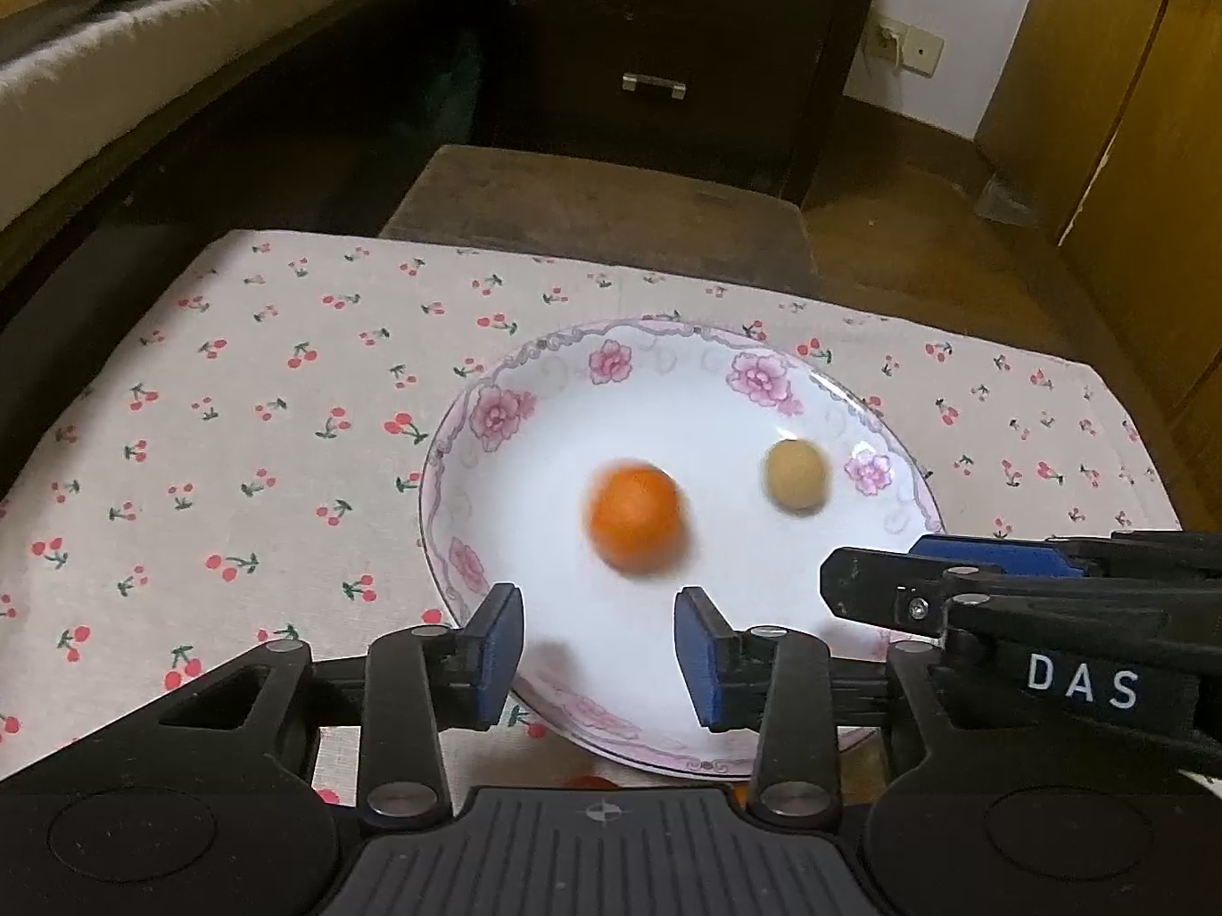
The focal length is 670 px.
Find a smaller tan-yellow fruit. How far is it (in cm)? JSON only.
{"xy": [795, 475], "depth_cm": 25.4}
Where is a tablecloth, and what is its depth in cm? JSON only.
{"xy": [249, 417], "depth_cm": 25.1}
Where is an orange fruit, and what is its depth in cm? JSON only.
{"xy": [634, 517], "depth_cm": 21.7}
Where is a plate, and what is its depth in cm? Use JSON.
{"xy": [516, 417], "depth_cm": 25.0}
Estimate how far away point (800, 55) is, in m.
0.815
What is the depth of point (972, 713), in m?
0.075
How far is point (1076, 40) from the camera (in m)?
0.798
